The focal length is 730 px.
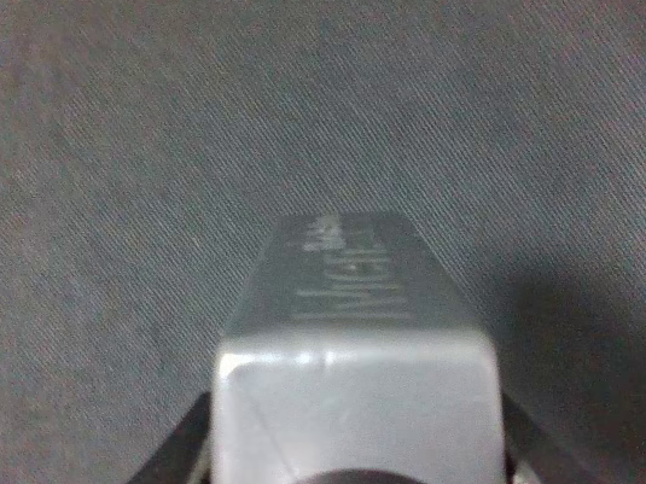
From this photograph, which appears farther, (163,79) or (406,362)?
(163,79)

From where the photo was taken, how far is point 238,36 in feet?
1.042

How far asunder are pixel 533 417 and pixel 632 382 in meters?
0.046

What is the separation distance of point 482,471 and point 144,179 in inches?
10.29

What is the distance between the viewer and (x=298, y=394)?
89mm

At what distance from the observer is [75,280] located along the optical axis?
0.331 m

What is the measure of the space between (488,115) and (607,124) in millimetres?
50

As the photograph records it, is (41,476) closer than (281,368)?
No

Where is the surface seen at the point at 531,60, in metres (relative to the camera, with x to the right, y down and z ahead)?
(0.088, -0.076, 0.314)

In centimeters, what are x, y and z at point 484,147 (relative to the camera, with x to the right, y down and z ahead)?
(7.0, -4.1, 31.8)

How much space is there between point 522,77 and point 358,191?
0.275ft

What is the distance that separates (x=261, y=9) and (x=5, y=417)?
217 millimetres

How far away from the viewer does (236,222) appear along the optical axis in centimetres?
32.6

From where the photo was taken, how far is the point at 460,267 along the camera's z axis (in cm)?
32.4

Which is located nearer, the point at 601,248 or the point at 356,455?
the point at 356,455

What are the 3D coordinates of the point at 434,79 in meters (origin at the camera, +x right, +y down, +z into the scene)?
(0.047, -0.069, 0.316)

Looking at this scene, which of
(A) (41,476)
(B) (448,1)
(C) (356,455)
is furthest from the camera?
(A) (41,476)

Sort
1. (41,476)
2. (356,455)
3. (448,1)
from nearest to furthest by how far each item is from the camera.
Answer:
(356,455) < (448,1) < (41,476)

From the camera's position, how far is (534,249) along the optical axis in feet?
1.057

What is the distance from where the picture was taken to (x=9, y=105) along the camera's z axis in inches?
12.76

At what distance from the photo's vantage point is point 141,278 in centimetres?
33.0

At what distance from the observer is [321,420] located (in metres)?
0.089

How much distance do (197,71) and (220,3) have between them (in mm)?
30
